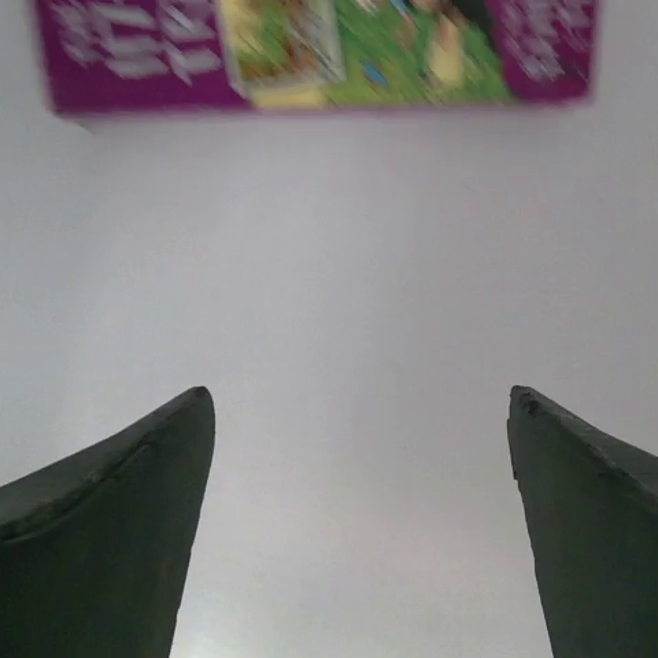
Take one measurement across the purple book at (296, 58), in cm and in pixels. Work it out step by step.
Physical size ≈ 19.8 cm
Opposite edges: (44, 58), (592, 58)
Size in pixels = 592 - 44 = 548 px
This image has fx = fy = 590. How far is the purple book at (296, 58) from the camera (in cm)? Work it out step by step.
Depth = focal length × physical size / size in pixels = 590 × 19.8 / 548 = 21.3 cm
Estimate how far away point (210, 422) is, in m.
0.145
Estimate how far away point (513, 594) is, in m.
0.291
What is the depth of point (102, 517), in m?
0.086
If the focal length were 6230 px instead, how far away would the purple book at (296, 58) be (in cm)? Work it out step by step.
Depth = focal length × physical size / size in pixels = 6230 × 19.8 / 548 = 225.1 cm
